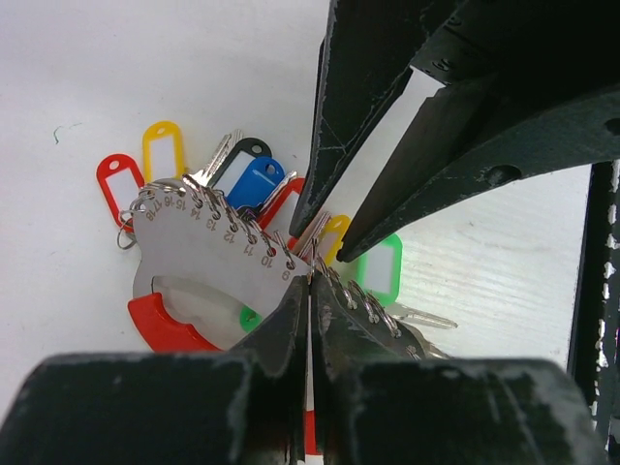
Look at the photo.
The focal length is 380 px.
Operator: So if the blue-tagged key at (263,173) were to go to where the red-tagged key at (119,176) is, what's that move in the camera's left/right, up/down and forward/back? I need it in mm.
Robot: 81 to the left, 0 down and 6 forward
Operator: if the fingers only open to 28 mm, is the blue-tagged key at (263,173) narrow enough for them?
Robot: yes
